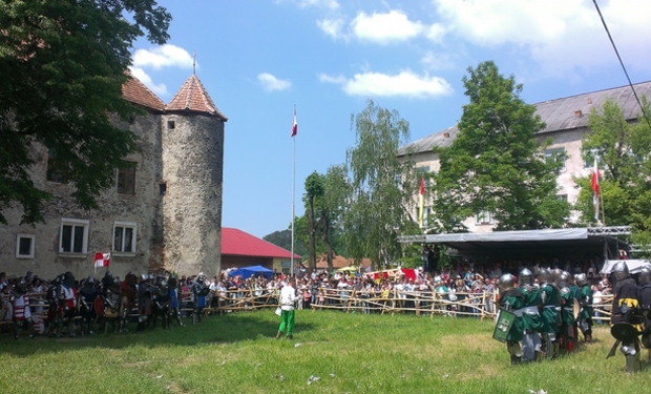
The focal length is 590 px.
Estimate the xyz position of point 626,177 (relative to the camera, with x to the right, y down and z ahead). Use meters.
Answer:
(18.56, -1.23, 36.66)

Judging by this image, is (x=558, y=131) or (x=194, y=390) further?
(x=558, y=131)

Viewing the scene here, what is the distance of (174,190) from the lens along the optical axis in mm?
32594

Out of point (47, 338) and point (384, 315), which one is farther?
point (384, 315)

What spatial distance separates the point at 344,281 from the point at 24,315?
14945 mm

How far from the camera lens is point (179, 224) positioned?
32.4 m

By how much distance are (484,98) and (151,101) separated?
19710 mm

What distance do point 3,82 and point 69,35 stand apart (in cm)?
242

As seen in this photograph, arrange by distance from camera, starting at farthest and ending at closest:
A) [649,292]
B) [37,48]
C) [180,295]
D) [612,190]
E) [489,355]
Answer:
[612,190], [180,295], [37,48], [489,355], [649,292]

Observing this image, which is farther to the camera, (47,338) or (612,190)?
(612,190)

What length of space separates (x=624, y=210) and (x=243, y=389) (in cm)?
3207

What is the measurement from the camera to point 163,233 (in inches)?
1278

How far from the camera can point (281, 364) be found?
489 inches

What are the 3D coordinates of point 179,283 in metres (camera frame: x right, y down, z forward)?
(-6.06, 3.56, 24.56)

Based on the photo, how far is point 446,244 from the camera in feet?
104

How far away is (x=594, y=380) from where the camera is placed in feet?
33.2

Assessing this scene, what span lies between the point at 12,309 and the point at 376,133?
2813cm

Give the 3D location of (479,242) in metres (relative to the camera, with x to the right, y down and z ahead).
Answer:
(7.61, 2.23, 29.41)

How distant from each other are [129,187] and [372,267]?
17.7 metres

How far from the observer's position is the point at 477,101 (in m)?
37.3

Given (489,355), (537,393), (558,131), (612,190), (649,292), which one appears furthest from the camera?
(558,131)

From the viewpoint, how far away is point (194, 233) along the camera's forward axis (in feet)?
106

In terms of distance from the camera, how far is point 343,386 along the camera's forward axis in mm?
10375
